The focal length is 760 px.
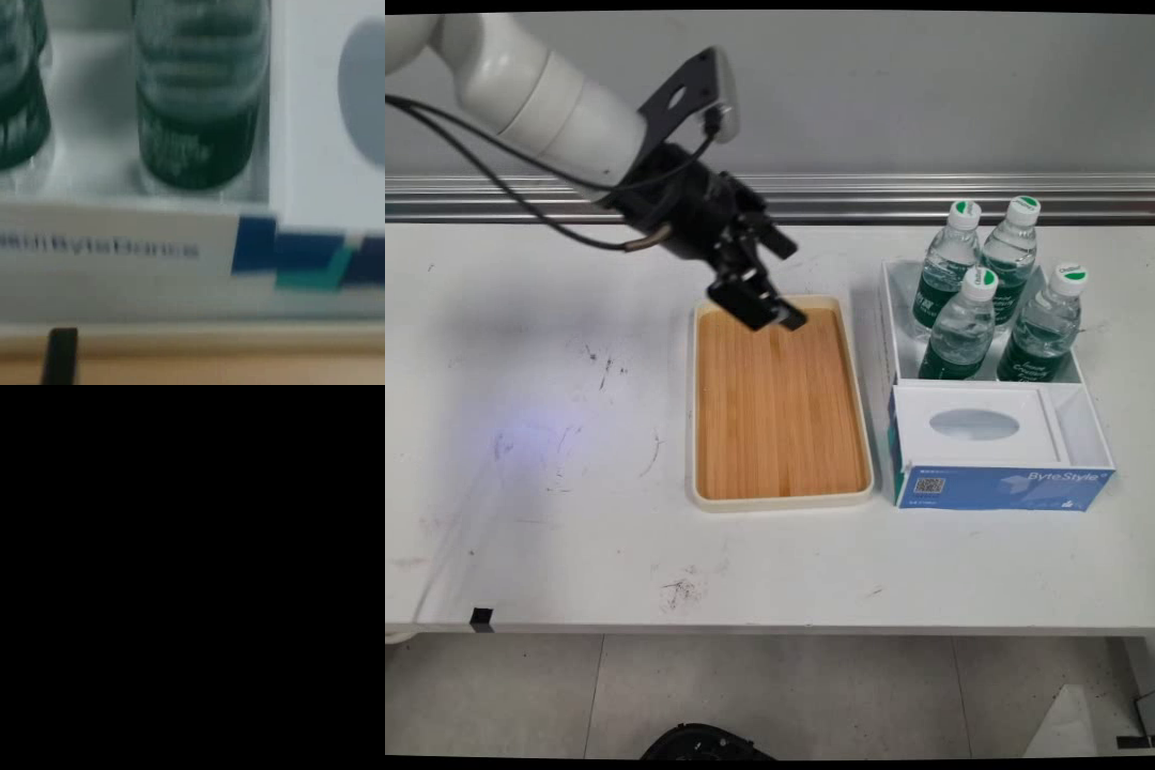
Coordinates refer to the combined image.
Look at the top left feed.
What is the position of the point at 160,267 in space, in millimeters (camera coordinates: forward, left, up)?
(392, 16, -39)

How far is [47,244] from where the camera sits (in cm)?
37.7

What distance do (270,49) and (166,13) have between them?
3.65 inches

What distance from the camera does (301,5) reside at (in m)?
0.407

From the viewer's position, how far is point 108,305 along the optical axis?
15.70 inches

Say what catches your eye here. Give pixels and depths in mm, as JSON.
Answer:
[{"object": "box", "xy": [92, 247], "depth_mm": 379}]

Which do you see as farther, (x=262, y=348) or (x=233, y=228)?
(x=262, y=348)

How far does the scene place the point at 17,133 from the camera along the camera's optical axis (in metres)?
0.379

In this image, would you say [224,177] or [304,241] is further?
[224,177]

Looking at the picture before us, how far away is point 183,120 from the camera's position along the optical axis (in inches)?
13.57

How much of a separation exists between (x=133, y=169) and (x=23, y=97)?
0.097 meters

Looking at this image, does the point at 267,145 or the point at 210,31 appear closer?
the point at 210,31

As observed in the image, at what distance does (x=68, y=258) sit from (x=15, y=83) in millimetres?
96

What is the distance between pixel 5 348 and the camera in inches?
14.81

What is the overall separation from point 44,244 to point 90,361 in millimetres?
65

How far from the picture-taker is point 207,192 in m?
0.394

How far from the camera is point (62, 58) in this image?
482mm

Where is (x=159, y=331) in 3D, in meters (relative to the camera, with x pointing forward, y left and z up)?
(0.380, 0.016, -0.070)
